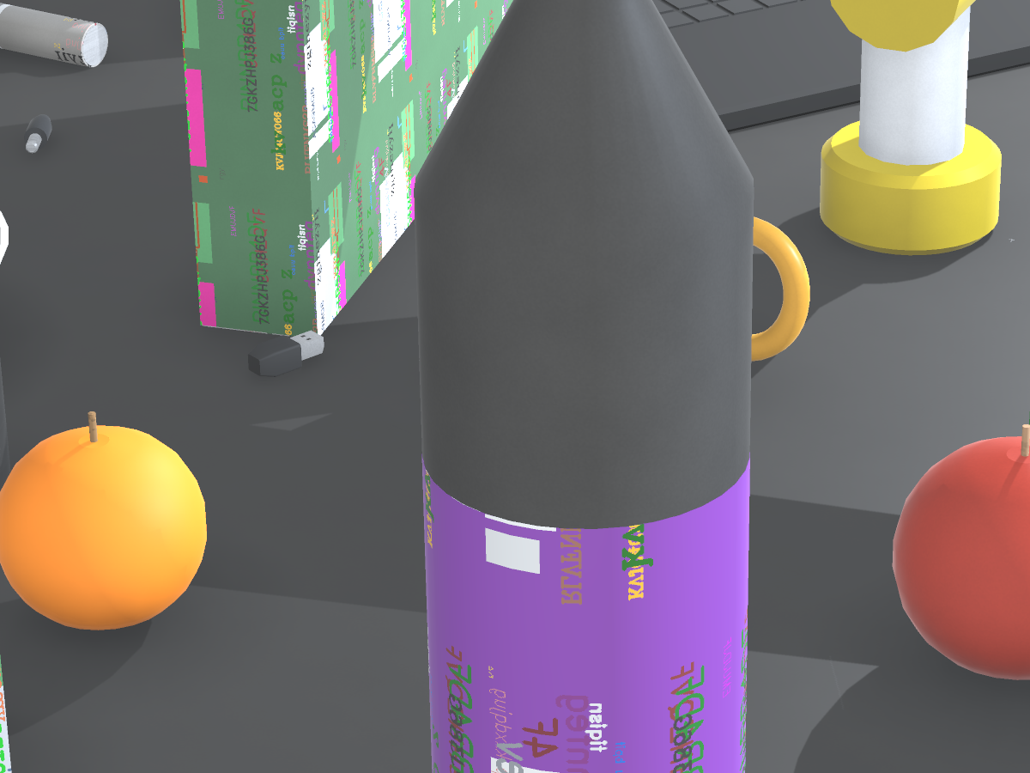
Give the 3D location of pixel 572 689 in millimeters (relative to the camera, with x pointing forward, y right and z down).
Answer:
(910, 15, 80)

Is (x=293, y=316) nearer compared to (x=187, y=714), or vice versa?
(x=187, y=714)

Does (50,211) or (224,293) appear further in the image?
(50,211)

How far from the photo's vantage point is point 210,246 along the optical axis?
1.342 m

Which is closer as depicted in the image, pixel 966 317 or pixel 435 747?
pixel 435 747

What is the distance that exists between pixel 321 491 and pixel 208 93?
17.5 cm

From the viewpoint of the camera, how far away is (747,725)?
1092 millimetres

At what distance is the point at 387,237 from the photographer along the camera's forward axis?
4.648 feet

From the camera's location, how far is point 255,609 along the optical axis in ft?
3.812

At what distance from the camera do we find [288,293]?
1341 millimetres

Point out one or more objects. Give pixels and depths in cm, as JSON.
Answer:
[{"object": "plug", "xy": [38, 133], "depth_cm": 152.2}]

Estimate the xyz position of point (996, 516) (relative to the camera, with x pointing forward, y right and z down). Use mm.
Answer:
(1075, 150, 40)

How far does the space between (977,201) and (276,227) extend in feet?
0.951

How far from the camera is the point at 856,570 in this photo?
1.179 metres

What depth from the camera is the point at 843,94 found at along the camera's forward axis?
5.086 ft

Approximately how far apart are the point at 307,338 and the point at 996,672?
347mm

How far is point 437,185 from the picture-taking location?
34.49 inches

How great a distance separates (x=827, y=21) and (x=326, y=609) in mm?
560
